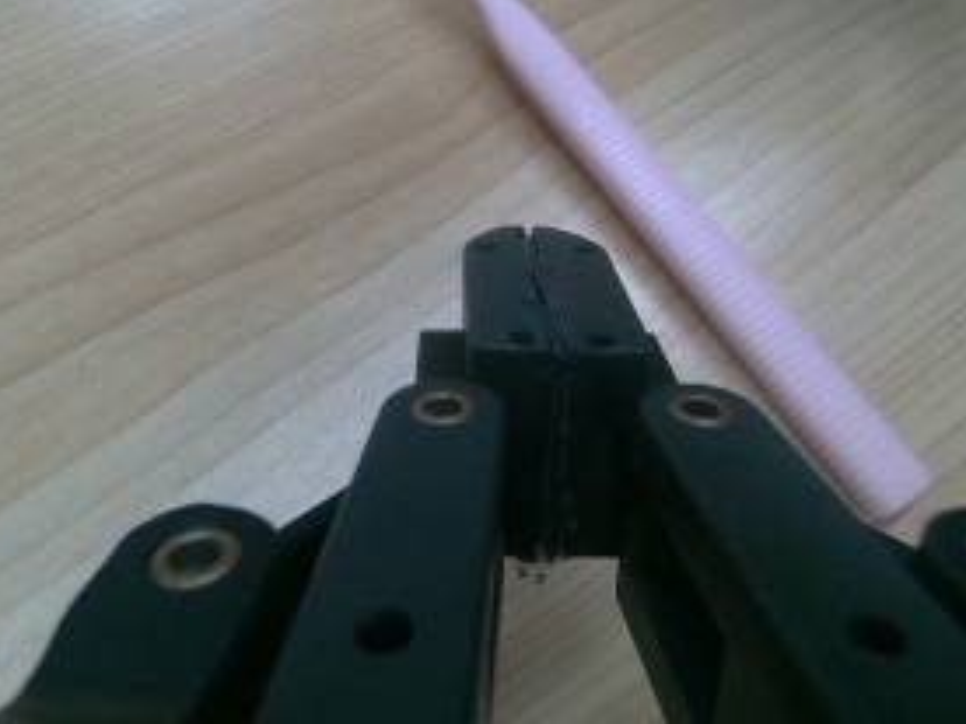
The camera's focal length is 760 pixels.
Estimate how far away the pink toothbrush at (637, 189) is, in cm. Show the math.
True span ≈ 1.2 cm
Edge pixels: (615, 208), (663, 167)
Span in pixels = √((663 - 615)² + (208 - 167)²) = 63 px
Distance from the camera = focal length · true span / span in pixels = 760 · 1.2 / 63 = 14.5 cm
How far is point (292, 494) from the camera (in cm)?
12.4
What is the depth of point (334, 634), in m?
0.051
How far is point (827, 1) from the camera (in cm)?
18.2
